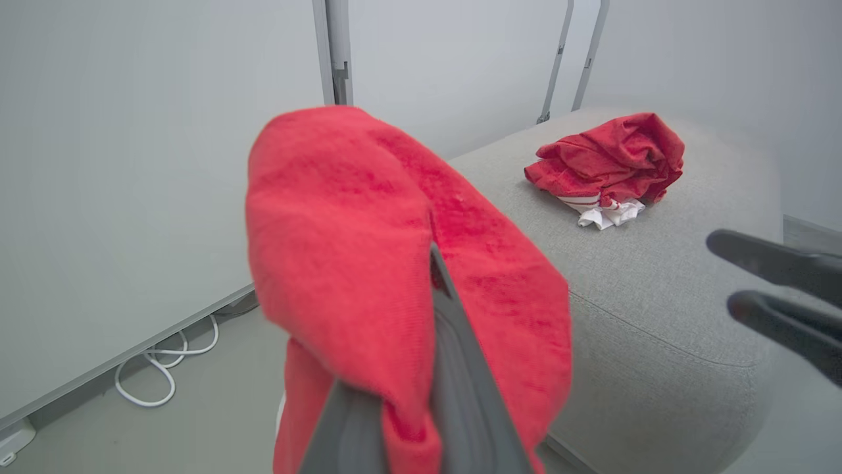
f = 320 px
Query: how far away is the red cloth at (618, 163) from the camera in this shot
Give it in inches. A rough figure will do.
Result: 16 inches
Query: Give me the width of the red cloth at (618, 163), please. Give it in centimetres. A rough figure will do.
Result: 10 centimetres
